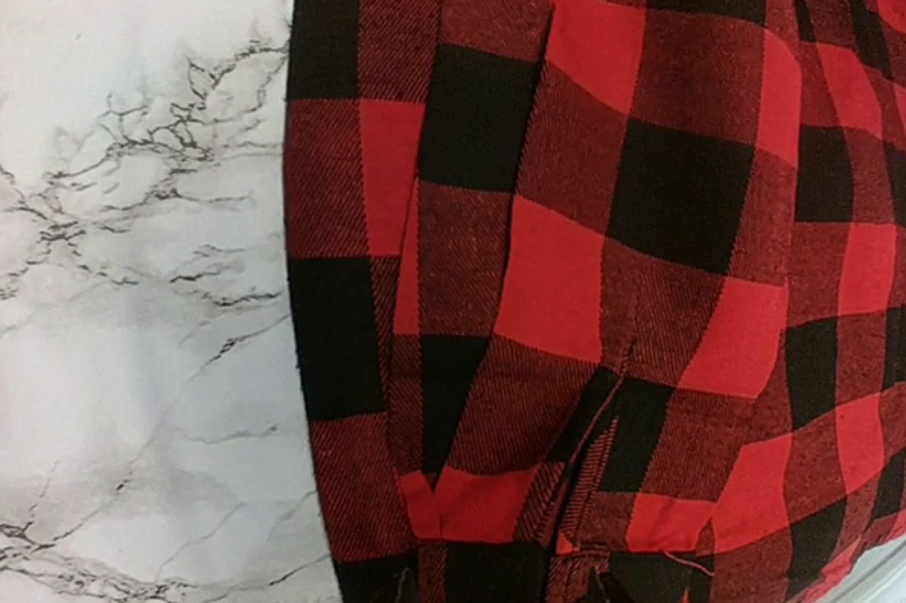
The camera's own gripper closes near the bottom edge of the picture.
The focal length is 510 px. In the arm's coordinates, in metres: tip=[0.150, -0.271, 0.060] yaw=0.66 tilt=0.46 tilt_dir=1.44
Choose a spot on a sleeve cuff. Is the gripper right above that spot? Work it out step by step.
Sleeve cuff: pixel (519, 567)
Going straight down, the gripper lands at: (452, 517)
Offset right in the picture ~ 0.017 m
Offset up in the picture ~ -0.017 m
Picture right, in the arm's axes = (cos(yaw), sin(yaw)) = (cos(0.66), sin(0.66)) = (0.790, 0.613)
Picture up, in the arm's axes = (-sin(yaw), cos(yaw)) = (-0.613, 0.790)
Move = offset right * picture right + offset up * picture up = 0.017 * (0.790, 0.613) + (-0.017) * (-0.613, 0.790) = (0.024, -0.003) m
New position = tip + move = (0.150, -0.271) + (0.024, -0.003) = (0.174, -0.274) m
Distance to move = sqrt(0.024**2 + (-0.003)**2) = 0.024 m
Lined up (within 0.02 m)? 0.024 >= 0.02, so no
